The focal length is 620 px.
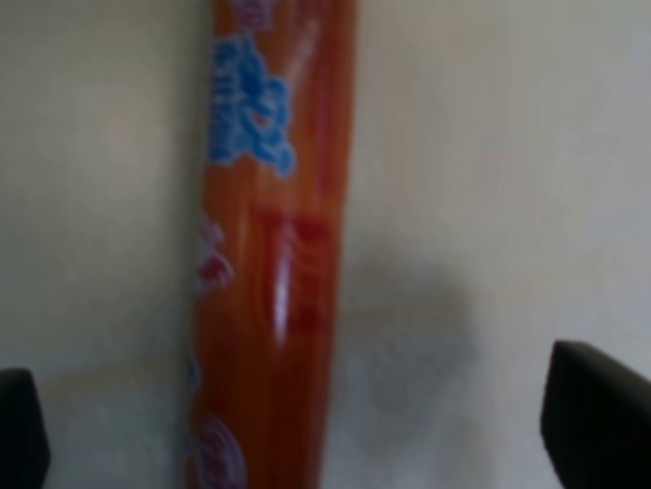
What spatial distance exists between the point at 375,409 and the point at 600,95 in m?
0.091

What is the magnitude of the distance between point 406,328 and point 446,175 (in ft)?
0.121

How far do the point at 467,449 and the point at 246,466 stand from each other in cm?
5.8

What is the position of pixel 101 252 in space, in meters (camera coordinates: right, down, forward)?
(-0.051, -0.001, 0.138)

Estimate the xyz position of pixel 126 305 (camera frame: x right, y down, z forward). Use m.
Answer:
(-0.045, 0.011, 0.139)

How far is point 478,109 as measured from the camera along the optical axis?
14.6cm

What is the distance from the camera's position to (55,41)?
0.136m

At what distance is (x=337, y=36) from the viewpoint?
11.9 centimetres

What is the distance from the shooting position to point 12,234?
0.448 feet

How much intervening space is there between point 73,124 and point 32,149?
10mm

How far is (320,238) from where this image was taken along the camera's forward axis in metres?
0.120

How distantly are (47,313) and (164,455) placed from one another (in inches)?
1.60

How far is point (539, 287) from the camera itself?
0.149 metres

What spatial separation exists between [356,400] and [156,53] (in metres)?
0.090

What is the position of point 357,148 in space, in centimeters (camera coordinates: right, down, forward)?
(0.6, -2.5, 14.3)

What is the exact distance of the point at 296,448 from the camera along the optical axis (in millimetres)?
120

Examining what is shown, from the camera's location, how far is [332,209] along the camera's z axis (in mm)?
122

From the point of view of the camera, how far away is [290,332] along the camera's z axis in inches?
4.61
